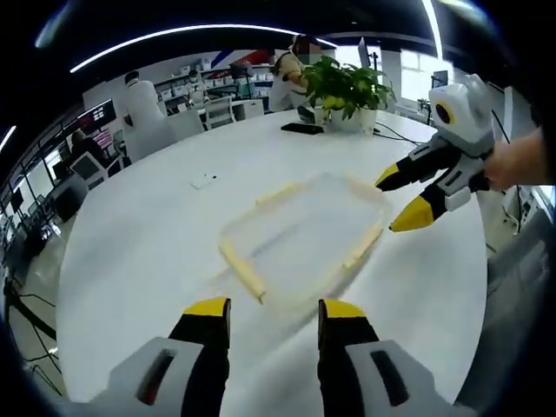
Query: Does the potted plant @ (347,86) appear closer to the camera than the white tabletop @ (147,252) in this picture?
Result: nope
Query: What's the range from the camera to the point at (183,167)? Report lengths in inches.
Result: 19.4
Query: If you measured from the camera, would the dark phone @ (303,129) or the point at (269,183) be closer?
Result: point at (269,183)
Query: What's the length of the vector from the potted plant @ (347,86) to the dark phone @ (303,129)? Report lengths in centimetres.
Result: 25.0
